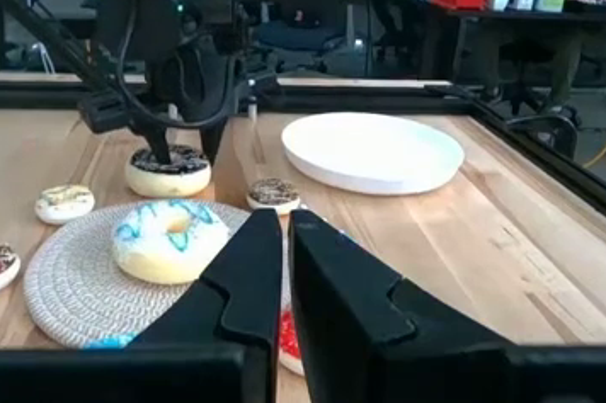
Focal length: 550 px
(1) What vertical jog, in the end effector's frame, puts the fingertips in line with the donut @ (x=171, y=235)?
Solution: 143 mm down
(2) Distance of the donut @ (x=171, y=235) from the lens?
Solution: 383 mm
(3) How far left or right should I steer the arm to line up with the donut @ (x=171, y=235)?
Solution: 57 mm to the left
